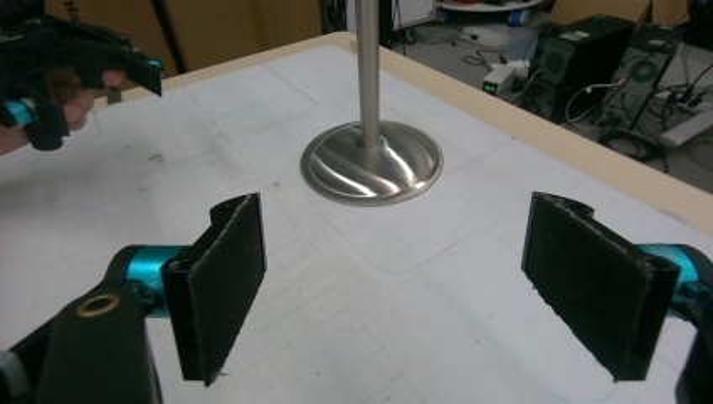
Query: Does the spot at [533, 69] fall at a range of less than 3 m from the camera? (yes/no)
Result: Yes.
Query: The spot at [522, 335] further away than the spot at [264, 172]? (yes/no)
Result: No.
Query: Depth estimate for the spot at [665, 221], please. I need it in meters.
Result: 0.297
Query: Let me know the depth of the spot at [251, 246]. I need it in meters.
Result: 0.096
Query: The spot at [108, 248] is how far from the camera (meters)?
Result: 0.311
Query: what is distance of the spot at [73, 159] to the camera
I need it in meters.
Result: 0.418
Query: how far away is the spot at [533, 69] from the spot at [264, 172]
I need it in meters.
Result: 1.498
